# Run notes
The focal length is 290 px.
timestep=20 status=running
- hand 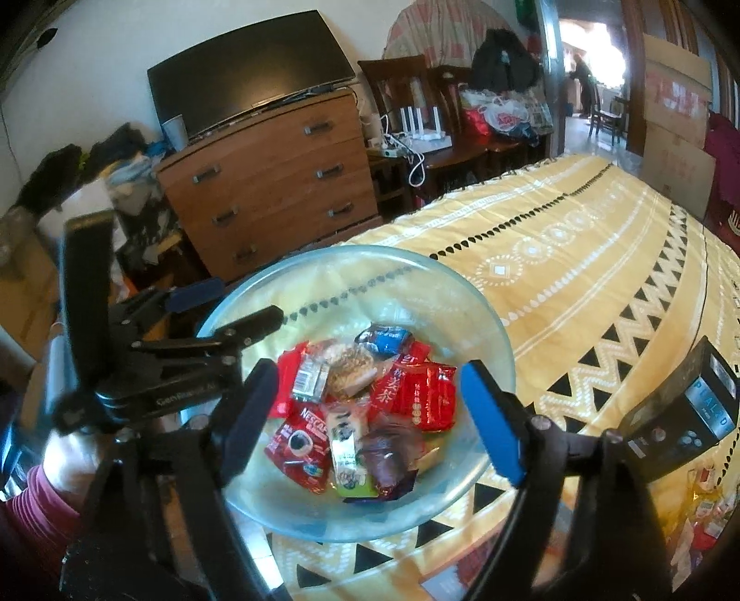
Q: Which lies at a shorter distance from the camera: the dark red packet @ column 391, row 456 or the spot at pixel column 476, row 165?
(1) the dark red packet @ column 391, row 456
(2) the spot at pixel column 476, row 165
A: (1) the dark red packet @ column 391, row 456
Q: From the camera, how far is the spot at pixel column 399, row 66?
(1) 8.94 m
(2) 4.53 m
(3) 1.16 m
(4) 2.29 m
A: (3) 1.16 m
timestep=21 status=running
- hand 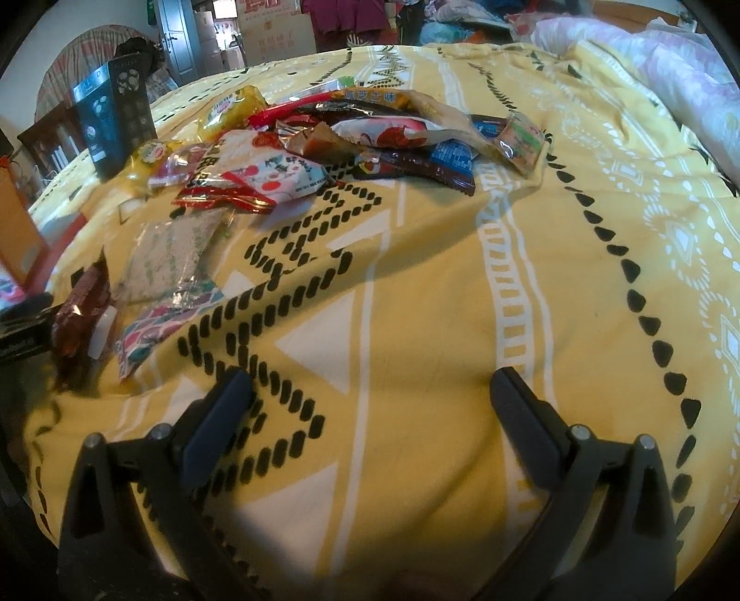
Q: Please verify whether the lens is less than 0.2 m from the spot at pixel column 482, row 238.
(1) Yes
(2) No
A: (1) Yes
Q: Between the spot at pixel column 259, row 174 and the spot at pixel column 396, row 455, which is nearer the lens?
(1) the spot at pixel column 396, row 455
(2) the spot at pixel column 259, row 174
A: (1) the spot at pixel column 396, row 455
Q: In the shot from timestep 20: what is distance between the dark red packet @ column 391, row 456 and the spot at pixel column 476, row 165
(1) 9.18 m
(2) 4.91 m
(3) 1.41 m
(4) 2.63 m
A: (3) 1.41 m
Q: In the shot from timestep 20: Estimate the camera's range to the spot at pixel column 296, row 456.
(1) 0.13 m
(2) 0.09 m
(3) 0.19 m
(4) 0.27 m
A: (4) 0.27 m
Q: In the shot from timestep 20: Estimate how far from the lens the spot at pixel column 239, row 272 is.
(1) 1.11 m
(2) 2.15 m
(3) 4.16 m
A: (1) 1.11 m
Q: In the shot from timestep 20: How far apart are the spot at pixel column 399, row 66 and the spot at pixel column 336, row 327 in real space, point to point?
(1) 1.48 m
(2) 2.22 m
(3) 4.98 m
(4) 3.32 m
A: (1) 1.48 m
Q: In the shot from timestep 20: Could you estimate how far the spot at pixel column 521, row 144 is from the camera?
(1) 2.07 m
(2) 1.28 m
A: (2) 1.28 m
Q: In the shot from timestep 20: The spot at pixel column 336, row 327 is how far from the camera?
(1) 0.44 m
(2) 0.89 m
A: (1) 0.44 m
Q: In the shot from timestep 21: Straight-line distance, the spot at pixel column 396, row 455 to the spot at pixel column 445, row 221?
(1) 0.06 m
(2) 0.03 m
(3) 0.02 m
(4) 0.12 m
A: (4) 0.12 m
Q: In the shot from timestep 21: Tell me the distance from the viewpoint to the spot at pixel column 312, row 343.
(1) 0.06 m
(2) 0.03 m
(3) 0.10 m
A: (3) 0.10 m
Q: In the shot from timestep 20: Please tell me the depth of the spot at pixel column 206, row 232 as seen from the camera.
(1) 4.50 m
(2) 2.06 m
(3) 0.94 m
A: (3) 0.94 m
